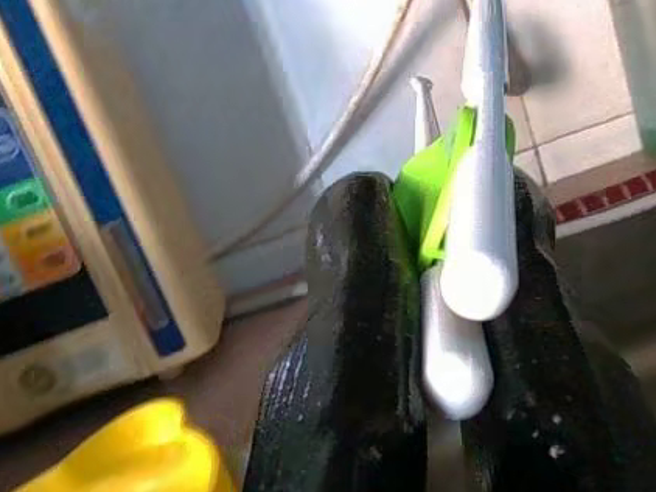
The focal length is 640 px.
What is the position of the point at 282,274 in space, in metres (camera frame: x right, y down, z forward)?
(-0.039, 0.024, 0.561)

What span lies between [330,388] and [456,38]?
0.51 meters

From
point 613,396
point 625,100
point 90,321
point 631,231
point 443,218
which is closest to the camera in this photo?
point 613,396

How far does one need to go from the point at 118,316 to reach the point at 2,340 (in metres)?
0.07

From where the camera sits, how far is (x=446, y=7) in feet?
1.68

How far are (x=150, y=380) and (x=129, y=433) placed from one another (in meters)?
0.18

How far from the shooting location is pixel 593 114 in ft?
1.78

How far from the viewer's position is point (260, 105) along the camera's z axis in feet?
1.74

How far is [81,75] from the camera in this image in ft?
1.19

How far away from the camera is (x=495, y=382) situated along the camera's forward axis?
0.206ft

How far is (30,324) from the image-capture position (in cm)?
38.9

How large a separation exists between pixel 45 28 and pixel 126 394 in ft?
0.76

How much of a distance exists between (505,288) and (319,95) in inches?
19.06

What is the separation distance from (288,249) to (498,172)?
1.595ft

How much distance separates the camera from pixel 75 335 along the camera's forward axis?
0.39 metres

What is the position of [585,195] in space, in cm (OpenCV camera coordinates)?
(21.0, -4.1, 49.8)

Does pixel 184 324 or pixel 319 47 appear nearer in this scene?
pixel 184 324

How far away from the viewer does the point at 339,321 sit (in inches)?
2.62

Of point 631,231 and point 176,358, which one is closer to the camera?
point 176,358

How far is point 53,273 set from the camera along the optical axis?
1.258 feet

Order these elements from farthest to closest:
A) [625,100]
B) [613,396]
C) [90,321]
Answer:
[625,100], [90,321], [613,396]

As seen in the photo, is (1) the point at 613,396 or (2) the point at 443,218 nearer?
(1) the point at 613,396

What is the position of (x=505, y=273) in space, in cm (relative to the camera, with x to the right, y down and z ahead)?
(1.8, 0.3, 6.3)
